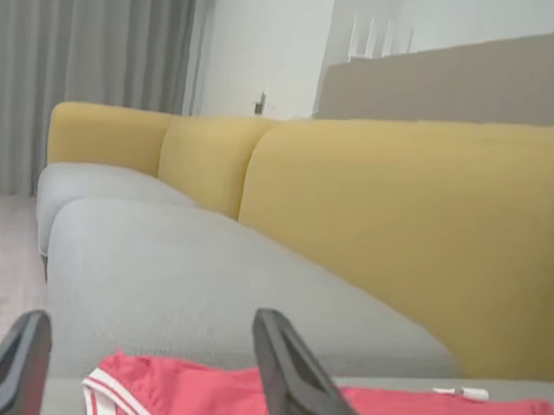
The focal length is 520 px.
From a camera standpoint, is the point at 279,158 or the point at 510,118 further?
the point at 279,158

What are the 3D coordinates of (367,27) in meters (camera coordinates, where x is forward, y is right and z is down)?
(2.065, 0.303, -0.631)

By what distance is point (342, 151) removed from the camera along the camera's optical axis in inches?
51.30

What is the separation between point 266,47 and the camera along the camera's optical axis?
2541mm

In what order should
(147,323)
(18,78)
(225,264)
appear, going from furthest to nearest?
(18,78), (225,264), (147,323)

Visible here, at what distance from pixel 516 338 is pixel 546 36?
28.40 inches

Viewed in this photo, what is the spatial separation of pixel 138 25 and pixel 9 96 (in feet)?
3.231

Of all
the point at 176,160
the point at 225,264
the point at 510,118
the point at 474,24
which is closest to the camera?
the point at 225,264

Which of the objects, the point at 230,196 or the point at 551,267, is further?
the point at 230,196

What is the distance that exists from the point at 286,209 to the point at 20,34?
2669 mm

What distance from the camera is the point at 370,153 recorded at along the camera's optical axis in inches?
47.49

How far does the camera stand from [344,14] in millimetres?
2054

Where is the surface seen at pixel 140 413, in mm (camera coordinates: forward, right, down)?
(349, -96, 149)

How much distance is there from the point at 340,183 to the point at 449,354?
0.515 meters

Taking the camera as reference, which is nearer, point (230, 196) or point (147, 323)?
point (147, 323)

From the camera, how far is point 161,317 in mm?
668

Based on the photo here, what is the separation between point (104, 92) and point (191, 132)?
148.9cm

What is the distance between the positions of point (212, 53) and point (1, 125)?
1.465 metres

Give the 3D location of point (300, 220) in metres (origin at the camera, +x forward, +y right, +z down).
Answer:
(1.410, 0.057, 0.035)

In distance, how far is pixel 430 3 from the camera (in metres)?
2.026

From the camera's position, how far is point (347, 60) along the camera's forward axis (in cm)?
210.4

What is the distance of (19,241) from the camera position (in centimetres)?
217.3

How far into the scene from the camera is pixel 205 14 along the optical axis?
11.420 ft
